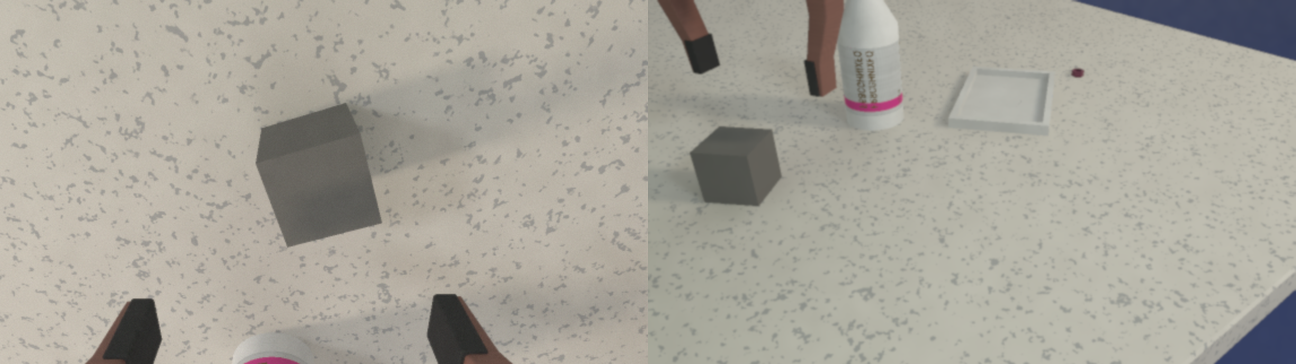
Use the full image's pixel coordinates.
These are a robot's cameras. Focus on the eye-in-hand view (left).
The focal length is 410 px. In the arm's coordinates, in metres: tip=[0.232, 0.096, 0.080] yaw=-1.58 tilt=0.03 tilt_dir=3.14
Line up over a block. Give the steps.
Block: at (316, 175)
Going straight down, the gripper lands at: (290, 205)
Gap right in the picture ~ 0.011 m
Gap up in the picture ~ 0.039 m
Picture right, in the arm's axes = (cos(yaw), sin(yaw)) = (cos(-1.58), sin(-1.58)) = (-0.009, -1.000)
Picture up, in the arm's axes = (-sin(yaw), cos(yaw)) = (1.000, -0.009)
Move = gap right * picture right + gap up * picture up = 0.011 * (-0.009, -1.000) + 0.039 * (1.000, -0.009) = (0.039, -0.011) m
Goal = tip + move = (0.232, 0.096) + (0.039, -0.011) = (0.271, 0.085) m
Distance to move = sqrt(0.039**2 + (-0.011)**2) = 0.041 m
Lined up before moving (within 0.02 m)? 0.041 >= 0.02, so no
